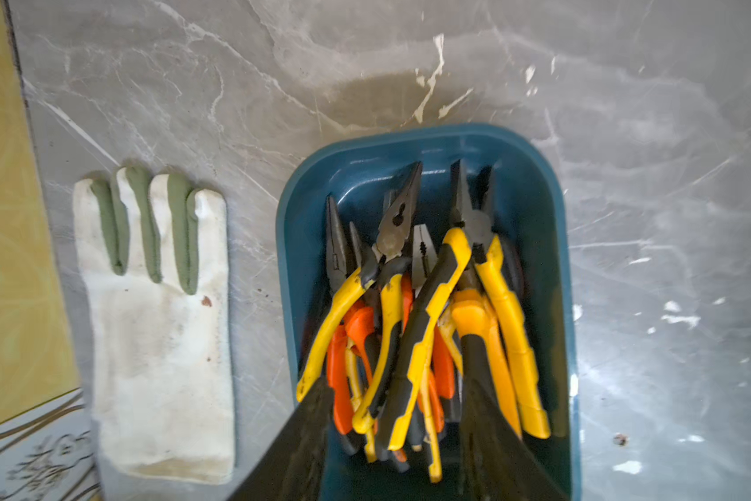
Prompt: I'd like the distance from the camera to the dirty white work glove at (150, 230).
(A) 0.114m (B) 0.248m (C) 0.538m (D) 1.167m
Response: B

